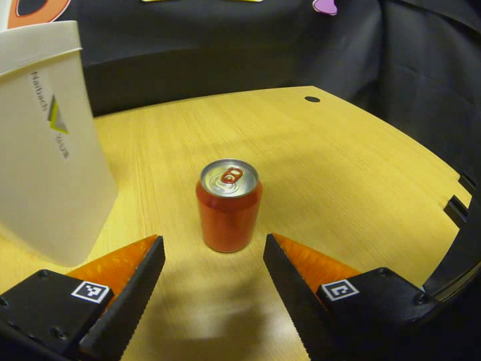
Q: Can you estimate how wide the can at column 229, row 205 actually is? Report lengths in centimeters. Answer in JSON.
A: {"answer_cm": 5.1}
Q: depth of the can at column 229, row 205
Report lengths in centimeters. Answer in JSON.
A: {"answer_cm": 16.3}
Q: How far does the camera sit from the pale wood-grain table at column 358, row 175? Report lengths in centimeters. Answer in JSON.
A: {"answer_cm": 32.5}
